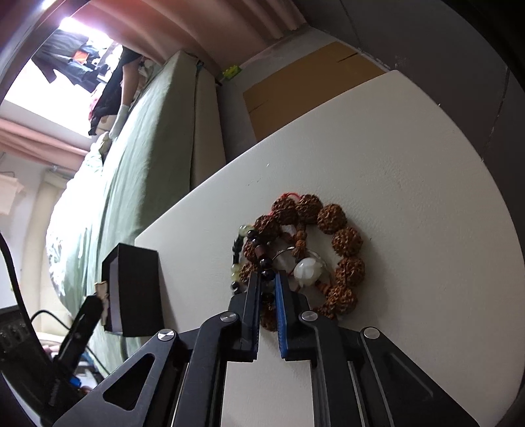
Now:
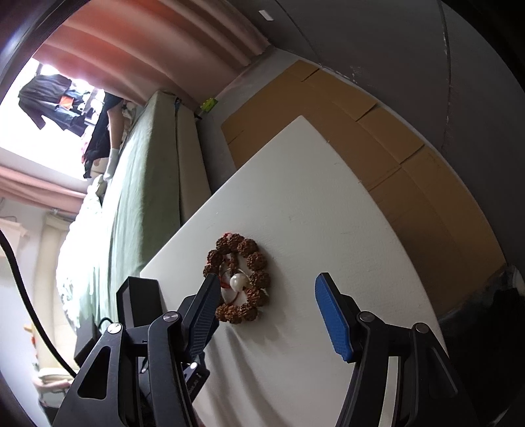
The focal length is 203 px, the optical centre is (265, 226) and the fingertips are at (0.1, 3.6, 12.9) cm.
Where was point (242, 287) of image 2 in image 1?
[315, 281]
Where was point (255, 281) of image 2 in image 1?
[351, 274]
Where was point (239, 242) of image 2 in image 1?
[320, 208]
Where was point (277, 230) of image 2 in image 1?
[378, 198]
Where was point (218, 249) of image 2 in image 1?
[277, 215]
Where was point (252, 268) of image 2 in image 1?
[345, 251]
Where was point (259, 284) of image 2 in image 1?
[355, 279]
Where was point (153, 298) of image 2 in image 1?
[149, 273]
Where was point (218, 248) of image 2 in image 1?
[277, 214]
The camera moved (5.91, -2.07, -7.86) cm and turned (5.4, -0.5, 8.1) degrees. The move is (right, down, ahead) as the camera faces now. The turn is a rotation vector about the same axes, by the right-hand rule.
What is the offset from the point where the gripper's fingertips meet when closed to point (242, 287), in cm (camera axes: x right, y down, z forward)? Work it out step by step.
In image 1: (315, 281)
Lens distortion: small
Without the rotation = (315, 281) rotated by (-5.4, 0.5, -8.1) degrees = (327, 294)
Shift in x = 327 - 242 = 85 px
Pixels from centre = 327 - 265 = 62 px
Depth = (focal length × move right - pixels from centre × move ahead) / shift = (203 × 5.91 - 62 × (-7.86)) / 85 = (1199.73 - (-487.32)) / 85 = 1687.05 / 85 = 19.8 cm
Right of the camera ≈ -2.3 cm
Down from the camera ≈ 6.2 cm
Offset = (right, down, depth) - fingertips = (-2.3, 6.2, 19.8) - (0.1, 3.6, 12.9) = (-2.4, 2.6, 6.9) cm
Would closing now pinch that exact spot? no
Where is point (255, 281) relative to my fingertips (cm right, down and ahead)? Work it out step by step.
In image 1: (351, 274)
Lens distortion: small
Without the rotation = (351, 274) rotated by (-5.4, 0.5, -8.1) degrees = (363, 282)
Shift in x = 363 - 255 = 108 px
Pixels from centre = 363 - 265 = 98 px
Depth = (focal length × move right - pixels from centre × move ahead) / shift = (203 × 5.91 - 98 × (-7.86)) / 108 = (1199.73 - (-770.28)) / 108 = 1970.01 / 108 = 18.2 cm
Right of the camera ≈ -0.9 cm
Down from the camera ≈ 5.1 cm
Offset = (right, down, depth) - fingertips = (-0.9, 5.1, 18.2) - (0.1, 3.6, 12.9) = (-1.0, 1.5, 5.3) cm
Would closing now pinch that exact spot? no
